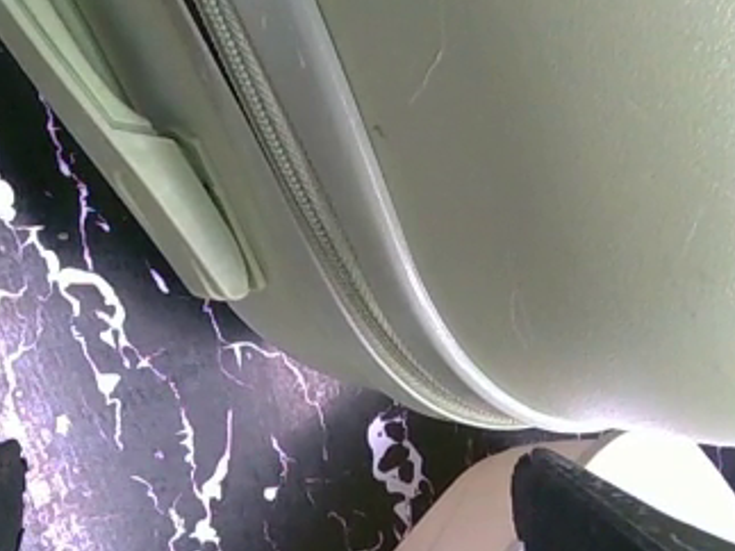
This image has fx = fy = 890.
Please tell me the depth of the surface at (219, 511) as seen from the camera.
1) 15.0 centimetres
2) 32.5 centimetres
2)
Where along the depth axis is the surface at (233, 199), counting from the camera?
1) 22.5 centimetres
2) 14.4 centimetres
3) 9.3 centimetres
1)
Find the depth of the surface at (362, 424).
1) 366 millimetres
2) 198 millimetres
1)
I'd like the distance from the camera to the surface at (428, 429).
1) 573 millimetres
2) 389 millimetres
2)
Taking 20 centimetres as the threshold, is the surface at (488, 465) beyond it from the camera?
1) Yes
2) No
1)
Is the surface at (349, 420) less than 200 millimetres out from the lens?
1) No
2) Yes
1)
